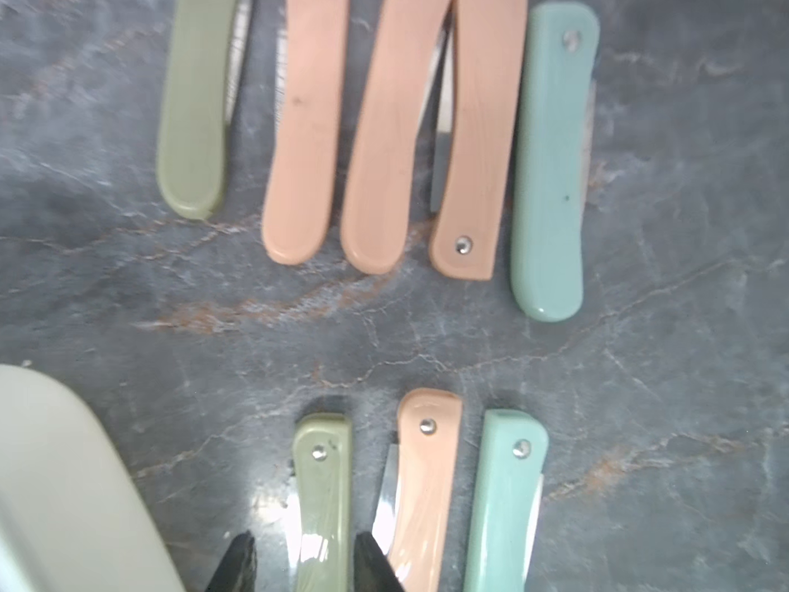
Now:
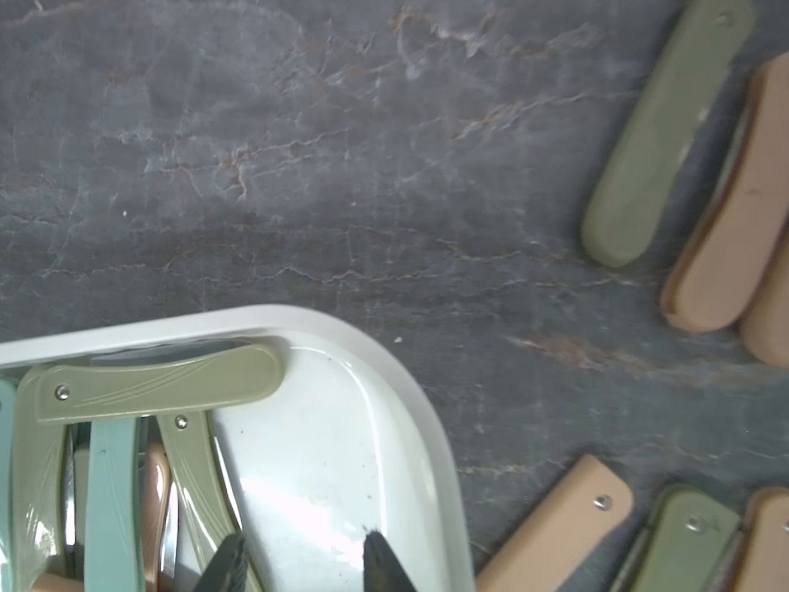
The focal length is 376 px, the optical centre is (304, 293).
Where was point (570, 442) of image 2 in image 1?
[228, 411]
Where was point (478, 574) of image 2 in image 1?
[181, 573]
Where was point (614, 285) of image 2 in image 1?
[222, 236]
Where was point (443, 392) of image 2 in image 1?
[90, 403]
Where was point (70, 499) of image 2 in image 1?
out of view
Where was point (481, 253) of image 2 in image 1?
[80, 242]
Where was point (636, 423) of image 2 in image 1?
[283, 370]
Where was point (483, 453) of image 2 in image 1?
[149, 452]
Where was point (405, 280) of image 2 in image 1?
[11, 296]
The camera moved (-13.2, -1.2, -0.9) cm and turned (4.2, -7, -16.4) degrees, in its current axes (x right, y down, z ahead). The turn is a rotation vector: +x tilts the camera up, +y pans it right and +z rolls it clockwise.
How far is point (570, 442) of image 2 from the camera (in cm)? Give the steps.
Same point in image 1: (228, 411)
Lens distortion: small, but non-square pixels can throw off triangulation
Depth by eye ≈ 15.2 cm
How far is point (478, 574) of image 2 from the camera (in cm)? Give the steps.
Same point in image 1: (181, 573)
Lens distortion: small, but non-square pixels can throw off triangulation
Depth by eye ≈ 15.5 cm
